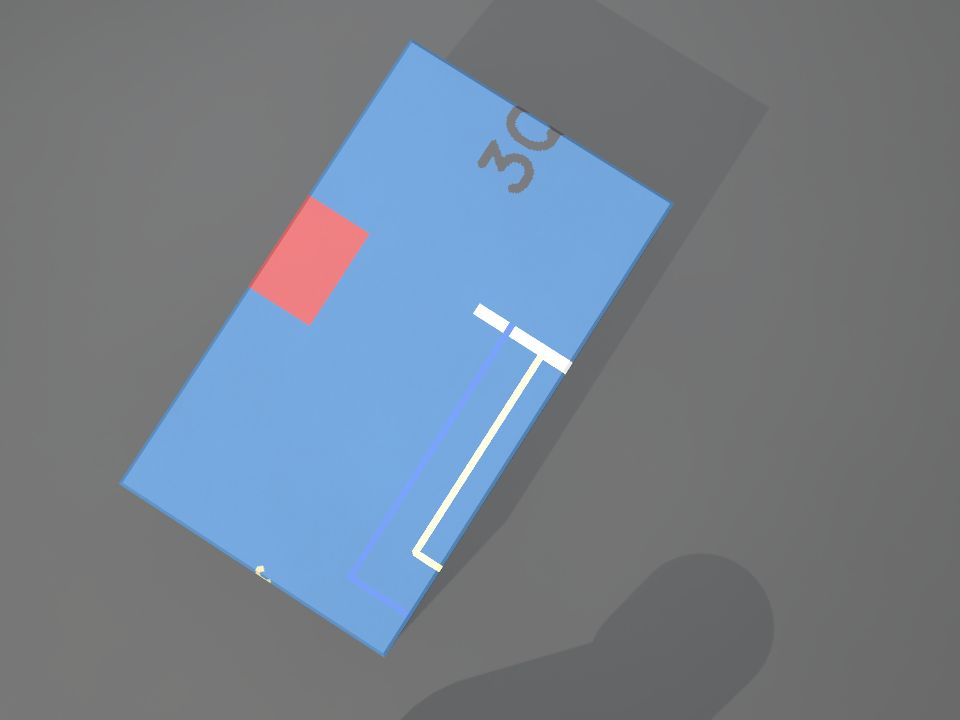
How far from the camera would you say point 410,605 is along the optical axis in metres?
0.321

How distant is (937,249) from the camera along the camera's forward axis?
369 millimetres

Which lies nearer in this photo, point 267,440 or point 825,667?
point 267,440

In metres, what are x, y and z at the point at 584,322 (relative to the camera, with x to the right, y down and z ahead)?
(0.023, -0.008, 0.326)

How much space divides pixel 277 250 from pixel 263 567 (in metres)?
0.071

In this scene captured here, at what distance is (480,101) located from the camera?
0.331 metres

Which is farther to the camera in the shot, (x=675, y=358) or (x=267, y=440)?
(x=675, y=358)

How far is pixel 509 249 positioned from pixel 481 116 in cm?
3.1

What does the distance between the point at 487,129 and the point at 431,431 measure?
0.070 meters

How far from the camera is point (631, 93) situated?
0.374 meters

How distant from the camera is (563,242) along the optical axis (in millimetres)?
328

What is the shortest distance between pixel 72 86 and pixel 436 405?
136 millimetres

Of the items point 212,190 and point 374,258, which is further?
point 212,190

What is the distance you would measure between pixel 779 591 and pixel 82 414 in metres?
0.181

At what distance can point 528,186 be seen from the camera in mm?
329

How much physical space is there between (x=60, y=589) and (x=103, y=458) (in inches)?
1.35

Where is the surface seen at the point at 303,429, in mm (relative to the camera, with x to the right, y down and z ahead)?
(-40, 16, 325)

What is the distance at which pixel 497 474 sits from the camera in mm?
324

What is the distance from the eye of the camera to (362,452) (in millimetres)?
324

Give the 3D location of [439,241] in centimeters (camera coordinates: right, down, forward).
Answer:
(-0.9, -2.7, 32.8)

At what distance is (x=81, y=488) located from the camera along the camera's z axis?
0.367 meters
